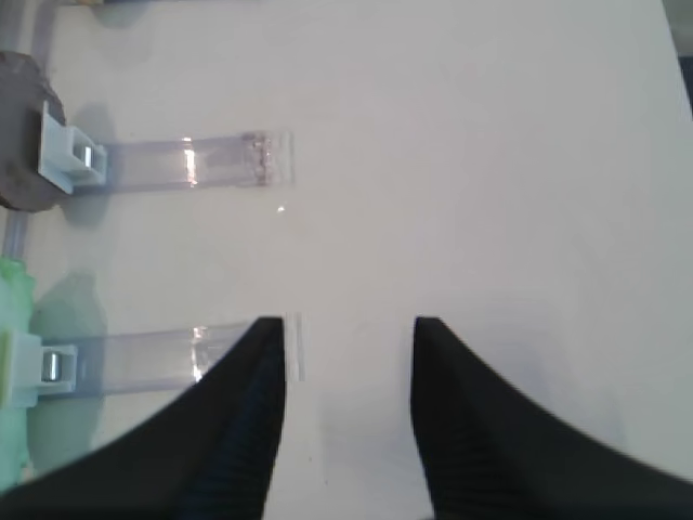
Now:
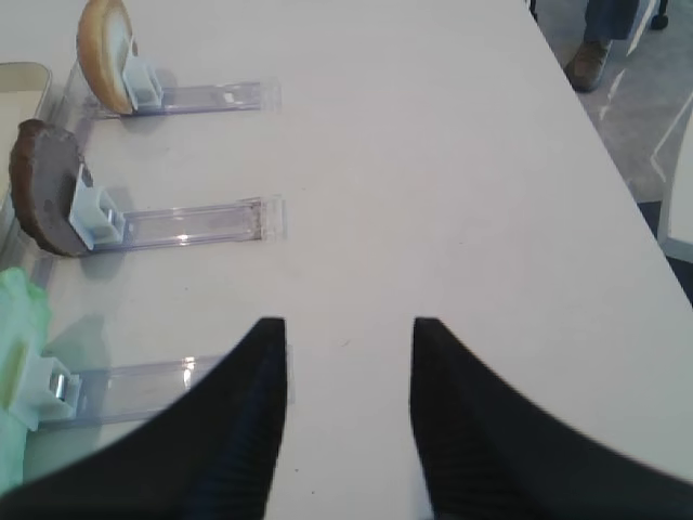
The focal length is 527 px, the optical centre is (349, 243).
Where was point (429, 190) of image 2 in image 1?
[461, 127]
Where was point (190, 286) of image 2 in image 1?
[186, 241]
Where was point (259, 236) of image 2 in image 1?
[263, 182]
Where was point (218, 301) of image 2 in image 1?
[218, 262]
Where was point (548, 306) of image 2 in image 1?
[580, 284]
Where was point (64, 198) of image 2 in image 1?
[30, 145]
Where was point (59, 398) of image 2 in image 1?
[54, 378]
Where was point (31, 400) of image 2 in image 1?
[26, 383]
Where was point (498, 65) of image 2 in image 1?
out of view
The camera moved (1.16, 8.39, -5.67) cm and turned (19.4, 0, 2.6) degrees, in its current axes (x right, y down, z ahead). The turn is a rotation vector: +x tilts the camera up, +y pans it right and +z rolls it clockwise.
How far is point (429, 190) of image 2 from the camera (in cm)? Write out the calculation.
Same point in image 1: (461, 127)
Lens distortion: small
Without the rotation = (461, 127) rotated by (-19.4, 0, -2.6) degrees = (458, 303)
Disparity in y = 303 − 190 = 113 px
Pixels from centre = 303 − 243 = 60 px
Depth = (focal length × move down − pixels from centre × move ahead) / disparity = (527 × 8.39 − 60 × (-5.67)) / 113 = (4421.53 − (-340.2)) / 113 = 4761.73 / 113 = 42.1 cm
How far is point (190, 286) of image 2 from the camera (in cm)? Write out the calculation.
Same point in image 1: (186, 241)
Lens distortion: small
Without the rotation = (186, 241) rotated by (-19.4, 0, -2.6) degrees = (180, 434)
Disparity in y = 434 − 286 = 148 px
Pixels from centre = 434 − 243 = 191 px
Depth = (focal length × move down − pixels from centre × move ahead) / disparity = (527 × 8.39 − 191 × (-5.67)) / 148 = (4421.53 − (-1082.97)) / 148 = 5504.5 / 148 = 37.2 cm
